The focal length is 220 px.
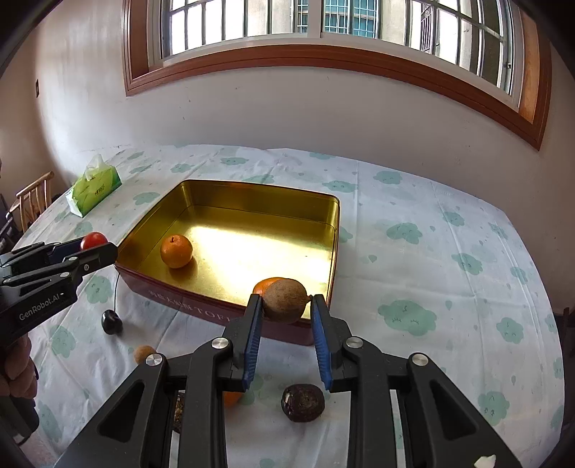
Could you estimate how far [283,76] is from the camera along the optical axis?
483 millimetres

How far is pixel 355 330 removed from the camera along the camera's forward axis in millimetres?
198

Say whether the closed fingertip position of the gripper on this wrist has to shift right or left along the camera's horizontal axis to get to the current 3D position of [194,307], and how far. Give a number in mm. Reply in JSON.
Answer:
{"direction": "left", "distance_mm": 85}

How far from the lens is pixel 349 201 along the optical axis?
1.162 feet

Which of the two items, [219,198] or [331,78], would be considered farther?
[331,78]

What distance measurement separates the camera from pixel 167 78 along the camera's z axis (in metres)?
0.536

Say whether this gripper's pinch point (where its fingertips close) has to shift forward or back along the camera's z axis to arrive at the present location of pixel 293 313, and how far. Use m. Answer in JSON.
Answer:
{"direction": "back", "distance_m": 0.019}

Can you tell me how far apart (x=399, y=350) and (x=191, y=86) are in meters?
0.854

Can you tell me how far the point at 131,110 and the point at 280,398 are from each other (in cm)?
110.4

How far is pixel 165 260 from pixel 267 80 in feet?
1.838

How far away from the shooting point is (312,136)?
1.906 feet

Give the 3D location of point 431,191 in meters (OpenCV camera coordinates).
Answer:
(0.316, -0.114, 0.398)

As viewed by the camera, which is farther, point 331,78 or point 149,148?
point 149,148

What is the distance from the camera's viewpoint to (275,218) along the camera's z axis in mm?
316

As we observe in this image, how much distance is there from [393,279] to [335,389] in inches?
8.27

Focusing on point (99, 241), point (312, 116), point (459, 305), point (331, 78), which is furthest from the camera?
point (312, 116)

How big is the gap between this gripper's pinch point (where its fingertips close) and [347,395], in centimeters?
10.8

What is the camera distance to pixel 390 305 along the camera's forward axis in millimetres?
216

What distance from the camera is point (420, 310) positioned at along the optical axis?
0.685 feet

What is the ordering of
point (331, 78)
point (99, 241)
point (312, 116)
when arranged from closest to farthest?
1. point (99, 241)
2. point (331, 78)
3. point (312, 116)

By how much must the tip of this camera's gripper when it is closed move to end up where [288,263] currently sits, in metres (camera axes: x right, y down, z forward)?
(0.001, -0.014, 0.129)

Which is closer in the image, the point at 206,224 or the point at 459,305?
the point at 459,305

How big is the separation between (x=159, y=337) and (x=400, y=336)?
0.801 feet

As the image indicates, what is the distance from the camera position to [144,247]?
0.818 feet

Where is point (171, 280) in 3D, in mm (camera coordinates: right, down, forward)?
(-136, 43, 235)

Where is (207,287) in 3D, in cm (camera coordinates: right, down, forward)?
(-8.7, 4.8, 23.1)

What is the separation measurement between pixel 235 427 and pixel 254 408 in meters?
0.025
